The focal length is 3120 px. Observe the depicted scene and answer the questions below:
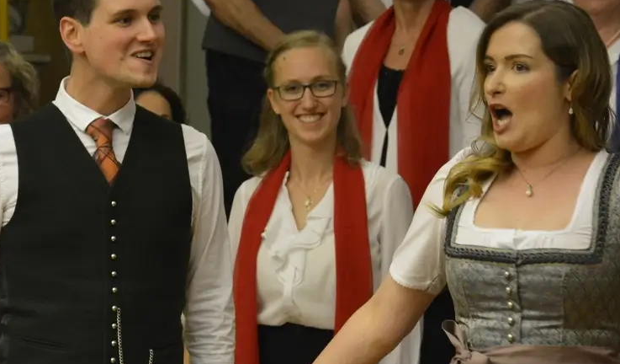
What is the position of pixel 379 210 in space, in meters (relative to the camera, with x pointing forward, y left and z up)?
(6.73, -0.15, -0.06)

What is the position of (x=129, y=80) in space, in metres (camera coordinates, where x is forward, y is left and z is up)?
(5.09, 0.29, 0.17)

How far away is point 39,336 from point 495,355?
0.80 meters

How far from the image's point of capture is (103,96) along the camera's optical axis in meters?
5.14

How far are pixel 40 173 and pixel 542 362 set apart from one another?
93 cm

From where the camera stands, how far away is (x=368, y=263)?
664cm

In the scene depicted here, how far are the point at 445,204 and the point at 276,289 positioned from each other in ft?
6.40

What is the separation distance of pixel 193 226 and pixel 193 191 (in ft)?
0.25

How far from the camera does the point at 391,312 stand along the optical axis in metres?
4.82

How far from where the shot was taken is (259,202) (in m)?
6.92

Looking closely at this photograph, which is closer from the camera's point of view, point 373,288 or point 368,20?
point 373,288

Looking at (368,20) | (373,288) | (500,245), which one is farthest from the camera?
(368,20)

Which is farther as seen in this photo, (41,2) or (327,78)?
(41,2)

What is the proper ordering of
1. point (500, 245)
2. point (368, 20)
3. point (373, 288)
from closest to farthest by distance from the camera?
point (500, 245), point (373, 288), point (368, 20)

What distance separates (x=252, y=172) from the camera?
720 centimetres

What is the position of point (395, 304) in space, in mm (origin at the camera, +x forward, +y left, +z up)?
(4816, -132, -189)

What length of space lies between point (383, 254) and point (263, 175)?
47cm

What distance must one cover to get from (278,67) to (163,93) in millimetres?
988

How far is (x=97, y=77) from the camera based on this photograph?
5132 mm

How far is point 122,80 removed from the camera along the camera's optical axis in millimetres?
5081

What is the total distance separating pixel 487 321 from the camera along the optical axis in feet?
15.2

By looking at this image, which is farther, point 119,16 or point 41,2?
point 41,2

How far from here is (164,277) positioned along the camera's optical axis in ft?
16.8
